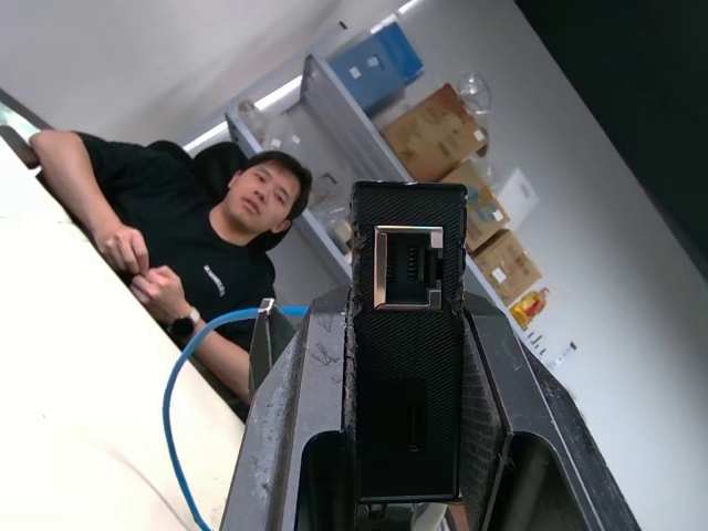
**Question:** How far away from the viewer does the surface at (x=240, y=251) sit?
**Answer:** approx. 1.098m

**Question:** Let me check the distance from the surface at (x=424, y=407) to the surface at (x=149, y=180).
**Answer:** approx. 1.040m

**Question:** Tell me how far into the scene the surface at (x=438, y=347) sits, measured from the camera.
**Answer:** approx. 0.082m

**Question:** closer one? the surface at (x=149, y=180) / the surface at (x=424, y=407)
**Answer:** the surface at (x=424, y=407)

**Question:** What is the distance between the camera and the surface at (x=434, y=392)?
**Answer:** approx. 0.082m

